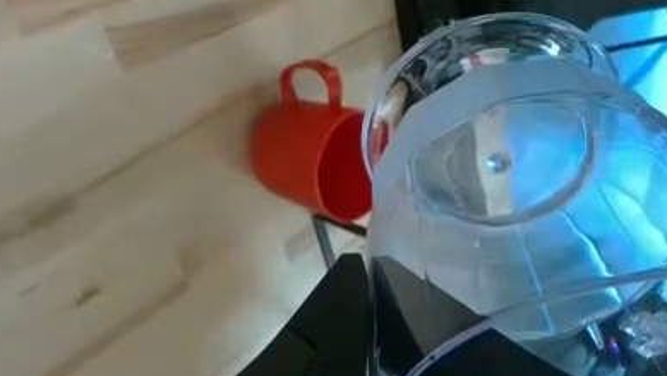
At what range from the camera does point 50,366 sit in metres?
0.383

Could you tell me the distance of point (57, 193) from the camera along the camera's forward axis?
360mm

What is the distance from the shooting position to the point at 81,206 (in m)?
0.374

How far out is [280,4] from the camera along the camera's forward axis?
451 mm

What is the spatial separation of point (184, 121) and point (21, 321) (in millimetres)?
174

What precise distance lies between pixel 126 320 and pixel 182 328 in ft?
0.176

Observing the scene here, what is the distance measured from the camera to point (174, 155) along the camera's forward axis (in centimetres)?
41.5

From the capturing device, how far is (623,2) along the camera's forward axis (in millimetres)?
437

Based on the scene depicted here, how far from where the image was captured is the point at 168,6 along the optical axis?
1.264ft

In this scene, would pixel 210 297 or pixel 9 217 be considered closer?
pixel 9 217

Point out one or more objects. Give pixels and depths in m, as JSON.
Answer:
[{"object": "mug", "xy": [316, 150], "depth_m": 0.393}]

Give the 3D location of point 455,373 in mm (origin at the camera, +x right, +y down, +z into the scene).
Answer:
(14, 22, 66)

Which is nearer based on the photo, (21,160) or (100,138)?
(21,160)

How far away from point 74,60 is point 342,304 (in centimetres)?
32.9

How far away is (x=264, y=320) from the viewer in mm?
520

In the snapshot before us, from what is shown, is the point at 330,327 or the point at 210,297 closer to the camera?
the point at 330,327

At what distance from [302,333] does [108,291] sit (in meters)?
0.369

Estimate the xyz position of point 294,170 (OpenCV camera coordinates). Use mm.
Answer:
(-29, -13, 414)
